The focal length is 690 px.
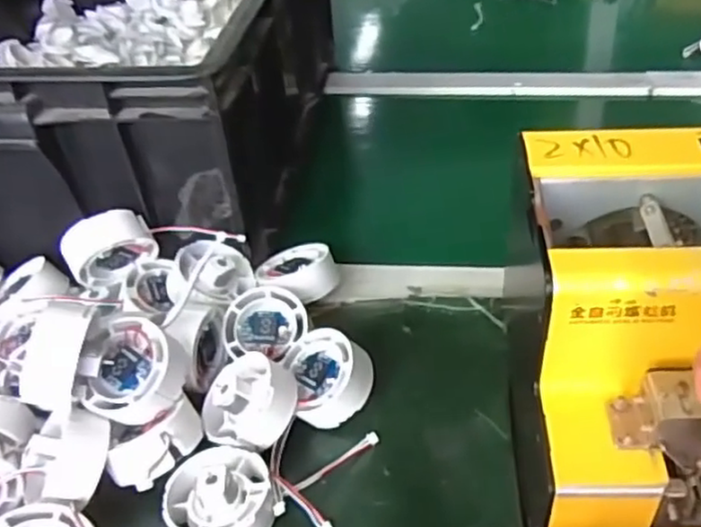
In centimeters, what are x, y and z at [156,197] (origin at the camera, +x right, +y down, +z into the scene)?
(-13.1, -4.4, 48.3)

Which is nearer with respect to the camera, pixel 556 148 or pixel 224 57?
pixel 556 148

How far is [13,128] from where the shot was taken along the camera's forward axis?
428 millimetres

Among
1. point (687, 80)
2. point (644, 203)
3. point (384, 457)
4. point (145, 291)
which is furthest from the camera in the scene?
point (687, 80)

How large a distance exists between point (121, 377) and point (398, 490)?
161 millimetres

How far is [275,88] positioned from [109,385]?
11.62 inches

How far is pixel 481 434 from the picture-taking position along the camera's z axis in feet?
1.287

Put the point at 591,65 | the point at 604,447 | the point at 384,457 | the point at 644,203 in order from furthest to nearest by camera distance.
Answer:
the point at 591,65, the point at 384,457, the point at 644,203, the point at 604,447

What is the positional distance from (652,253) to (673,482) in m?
0.098

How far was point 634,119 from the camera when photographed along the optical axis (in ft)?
3.447

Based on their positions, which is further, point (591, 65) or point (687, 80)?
point (591, 65)

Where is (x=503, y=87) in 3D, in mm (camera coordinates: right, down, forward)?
(168, -193, 750)

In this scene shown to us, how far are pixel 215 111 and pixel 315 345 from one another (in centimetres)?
15.1

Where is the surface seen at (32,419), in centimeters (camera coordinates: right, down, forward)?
(-17.9, 8.9, 40.6)

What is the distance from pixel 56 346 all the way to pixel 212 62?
0.588 ft

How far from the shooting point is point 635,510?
291 millimetres

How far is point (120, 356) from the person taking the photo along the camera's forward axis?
384 mm

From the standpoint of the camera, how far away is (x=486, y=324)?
457mm

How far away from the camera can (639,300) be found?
27.7cm

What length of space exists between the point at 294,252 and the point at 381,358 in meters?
0.109

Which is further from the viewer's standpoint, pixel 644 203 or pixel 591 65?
pixel 591 65

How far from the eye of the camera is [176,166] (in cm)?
47.8

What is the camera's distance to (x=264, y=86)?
564 mm
